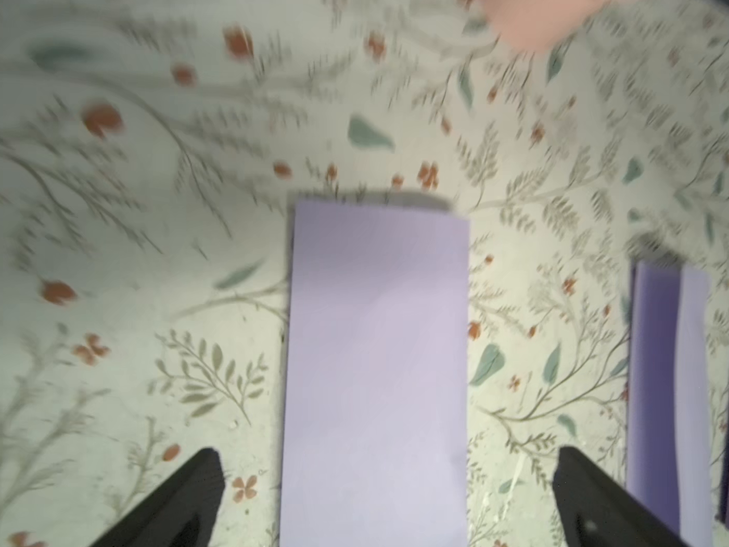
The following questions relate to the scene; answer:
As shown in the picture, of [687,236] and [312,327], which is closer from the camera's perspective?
[312,327]

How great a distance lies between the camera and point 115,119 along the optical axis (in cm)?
17.0

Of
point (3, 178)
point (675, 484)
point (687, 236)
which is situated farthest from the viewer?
point (687, 236)

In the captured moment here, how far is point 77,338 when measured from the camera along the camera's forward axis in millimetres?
162

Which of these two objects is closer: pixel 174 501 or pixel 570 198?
pixel 174 501

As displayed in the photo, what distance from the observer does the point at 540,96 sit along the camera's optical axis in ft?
0.874

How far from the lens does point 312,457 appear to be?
194mm

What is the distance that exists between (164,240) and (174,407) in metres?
0.075

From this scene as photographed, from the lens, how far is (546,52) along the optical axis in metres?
0.271

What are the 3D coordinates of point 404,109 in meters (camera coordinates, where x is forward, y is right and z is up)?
(0.223, 0.027, 0.100)

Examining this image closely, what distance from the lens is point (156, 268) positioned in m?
0.173

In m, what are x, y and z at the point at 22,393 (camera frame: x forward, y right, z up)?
(0.155, -0.142, -0.047)

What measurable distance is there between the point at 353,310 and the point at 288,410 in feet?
0.200

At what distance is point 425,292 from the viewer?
0.729 feet

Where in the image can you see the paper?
(373, 386)

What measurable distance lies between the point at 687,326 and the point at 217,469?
1.333ft

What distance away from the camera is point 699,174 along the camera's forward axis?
34.1 centimetres

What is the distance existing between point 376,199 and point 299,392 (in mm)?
113
